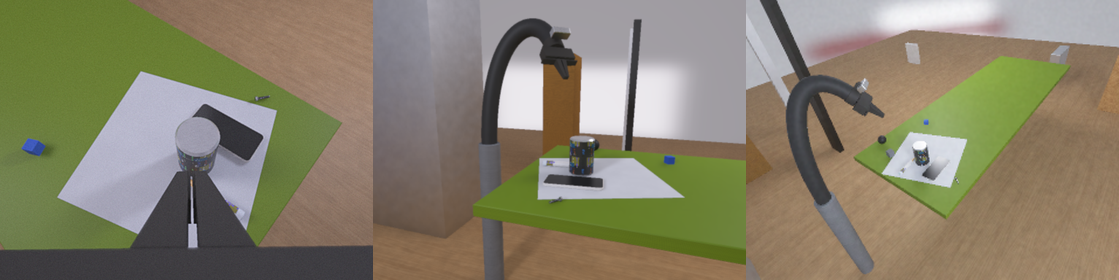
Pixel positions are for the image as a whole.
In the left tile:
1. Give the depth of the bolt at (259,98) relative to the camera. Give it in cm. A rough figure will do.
approximately 52 centimeters
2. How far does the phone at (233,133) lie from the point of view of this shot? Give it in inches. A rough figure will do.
approximately 19 inches
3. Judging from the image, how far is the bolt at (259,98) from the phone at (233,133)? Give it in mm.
approximately 120 millimeters
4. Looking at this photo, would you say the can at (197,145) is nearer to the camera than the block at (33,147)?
yes
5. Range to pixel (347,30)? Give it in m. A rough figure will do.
approximately 1.62 meters
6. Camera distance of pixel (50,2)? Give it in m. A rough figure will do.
approximately 0.74 meters
